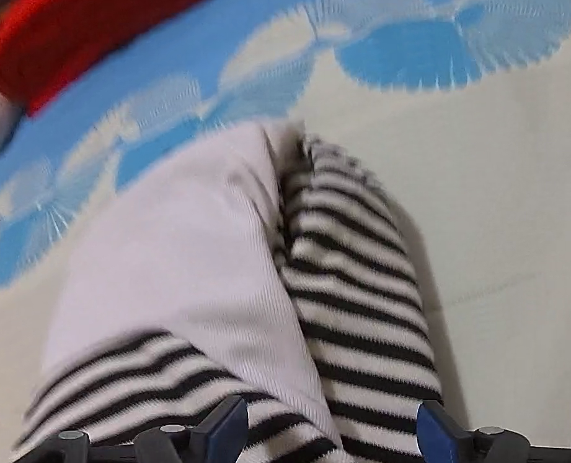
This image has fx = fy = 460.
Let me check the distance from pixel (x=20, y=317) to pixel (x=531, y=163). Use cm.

56.2 centimetres

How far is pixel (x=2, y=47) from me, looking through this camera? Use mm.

845 millimetres

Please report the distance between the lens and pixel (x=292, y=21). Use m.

0.594 metres

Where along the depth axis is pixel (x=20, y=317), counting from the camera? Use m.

0.502 metres

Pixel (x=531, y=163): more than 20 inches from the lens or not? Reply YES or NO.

NO

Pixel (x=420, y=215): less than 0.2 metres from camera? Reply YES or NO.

NO

